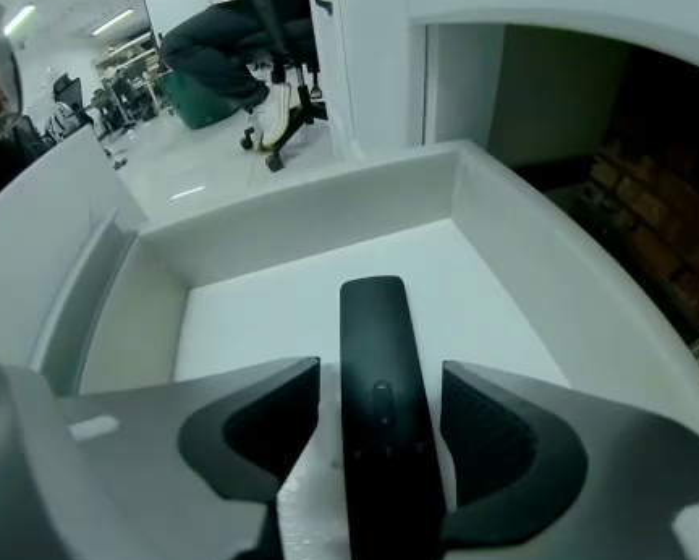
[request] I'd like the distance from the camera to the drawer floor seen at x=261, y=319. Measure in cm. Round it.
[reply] That's 15 centimeters.
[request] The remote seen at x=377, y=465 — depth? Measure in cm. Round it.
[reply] Maybe 10 centimeters.
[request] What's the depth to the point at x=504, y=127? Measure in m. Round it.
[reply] Roughly 0.15 meters from the viewpoint.
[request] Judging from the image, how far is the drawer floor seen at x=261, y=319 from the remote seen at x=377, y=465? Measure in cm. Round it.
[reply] roughly 10 centimeters
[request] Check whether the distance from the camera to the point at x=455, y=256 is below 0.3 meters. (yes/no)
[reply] Yes.
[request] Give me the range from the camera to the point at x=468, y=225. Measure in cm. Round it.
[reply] 16 centimeters, roughly.
